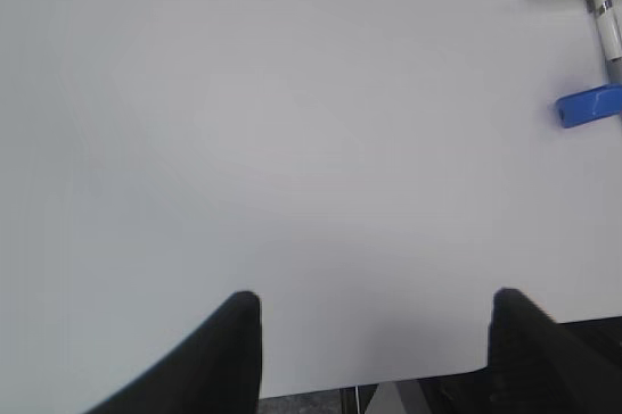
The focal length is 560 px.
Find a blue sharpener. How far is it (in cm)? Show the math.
Pixel: (583, 107)
Opposite edges: (590, 90), (598, 118)
Apparent size = sqrt((598 - 590)^2 + (118 - 90)^2) = 29 px
Actual size ≈ 1.8 cm
Distance from the camera = focal length * actual size / apparent size = 560 * 1.8 / 29 = 34.8 cm
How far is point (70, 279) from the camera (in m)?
0.349
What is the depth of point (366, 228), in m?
0.363
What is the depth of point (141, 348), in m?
0.351
